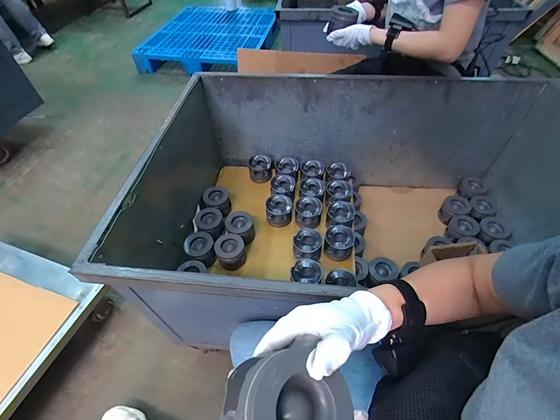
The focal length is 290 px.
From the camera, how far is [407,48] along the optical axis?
0.879 m

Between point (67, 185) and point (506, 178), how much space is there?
6.486 ft

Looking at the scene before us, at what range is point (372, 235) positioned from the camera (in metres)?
1.106

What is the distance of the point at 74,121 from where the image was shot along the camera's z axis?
1831 millimetres

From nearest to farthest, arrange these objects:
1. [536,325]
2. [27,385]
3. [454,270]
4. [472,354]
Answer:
1. [536,325]
2. [472,354]
3. [454,270]
4. [27,385]

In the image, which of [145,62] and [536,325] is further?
[145,62]

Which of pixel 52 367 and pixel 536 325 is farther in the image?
pixel 52 367

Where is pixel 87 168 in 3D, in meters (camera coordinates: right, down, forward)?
(-1.022, -0.218, 1.537)

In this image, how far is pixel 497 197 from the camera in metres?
1.072

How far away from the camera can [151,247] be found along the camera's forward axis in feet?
2.660

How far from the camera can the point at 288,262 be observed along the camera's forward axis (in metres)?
0.906

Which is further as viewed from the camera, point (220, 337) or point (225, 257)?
point (225, 257)

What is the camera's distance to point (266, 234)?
0.978m

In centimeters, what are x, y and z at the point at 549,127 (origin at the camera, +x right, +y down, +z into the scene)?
(90.1, -27.4, 97.4)

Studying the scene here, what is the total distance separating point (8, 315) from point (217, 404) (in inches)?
28.66

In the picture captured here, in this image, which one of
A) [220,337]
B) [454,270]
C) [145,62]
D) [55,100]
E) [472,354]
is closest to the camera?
[472,354]

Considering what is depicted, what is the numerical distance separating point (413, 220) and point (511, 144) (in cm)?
42.2

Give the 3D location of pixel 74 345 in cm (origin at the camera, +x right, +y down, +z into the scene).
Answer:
(-73.5, 48.5, 103.4)

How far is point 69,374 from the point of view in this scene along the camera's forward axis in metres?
0.986

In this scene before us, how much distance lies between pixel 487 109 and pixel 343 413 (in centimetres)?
107.8

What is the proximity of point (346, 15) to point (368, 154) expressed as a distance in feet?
1.508

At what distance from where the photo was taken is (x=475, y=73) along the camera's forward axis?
1.081 meters

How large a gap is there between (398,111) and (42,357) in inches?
52.61
